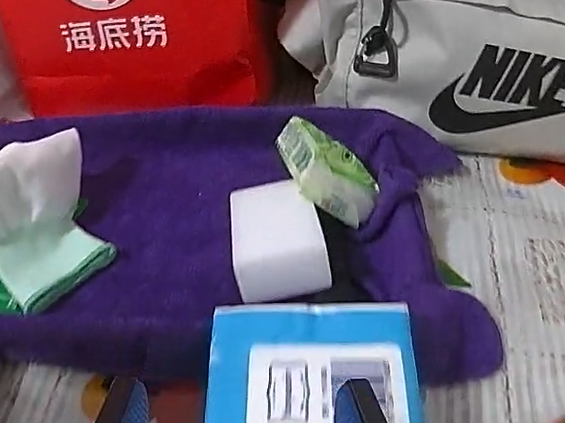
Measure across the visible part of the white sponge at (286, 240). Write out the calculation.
Real size ≈ 5.0 cm
Edges: (231, 251), (322, 233)
Apparent size = √((322 - 231)² + (251 - 233)²) = 93 px
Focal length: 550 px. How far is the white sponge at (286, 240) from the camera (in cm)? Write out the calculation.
Depth = focal length · real size / apparent size = 550 · 5.0 / 93 = 29.6 cm
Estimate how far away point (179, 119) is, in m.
0.42
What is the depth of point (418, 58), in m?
0.37
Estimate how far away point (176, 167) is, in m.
0.42
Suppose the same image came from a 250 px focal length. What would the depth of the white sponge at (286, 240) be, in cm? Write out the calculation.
Depth = focal length · real size / apparent size = 250 · 5.0 / 93 = 13.4 cm
